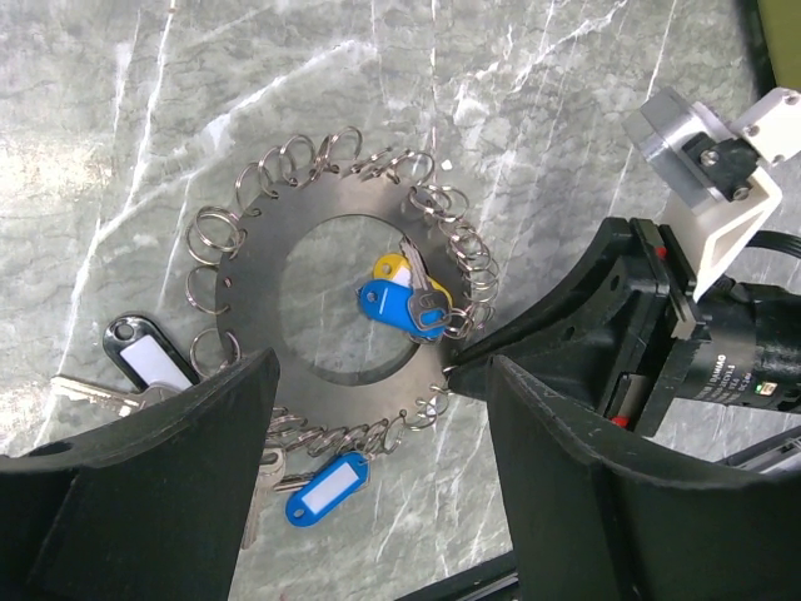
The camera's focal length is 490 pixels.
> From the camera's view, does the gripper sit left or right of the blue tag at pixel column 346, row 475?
right
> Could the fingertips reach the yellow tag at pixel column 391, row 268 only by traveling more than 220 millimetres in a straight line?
no
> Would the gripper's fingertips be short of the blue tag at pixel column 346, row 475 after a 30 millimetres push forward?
no
